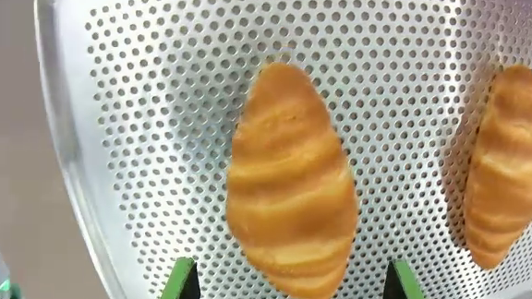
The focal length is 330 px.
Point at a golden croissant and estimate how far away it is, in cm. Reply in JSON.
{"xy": [292, 210], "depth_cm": 15.3}
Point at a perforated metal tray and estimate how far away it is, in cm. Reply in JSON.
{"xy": [156, 36], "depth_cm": 15.9}
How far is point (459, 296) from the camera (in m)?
0.259
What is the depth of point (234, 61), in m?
0.168
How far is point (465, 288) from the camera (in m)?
0.255
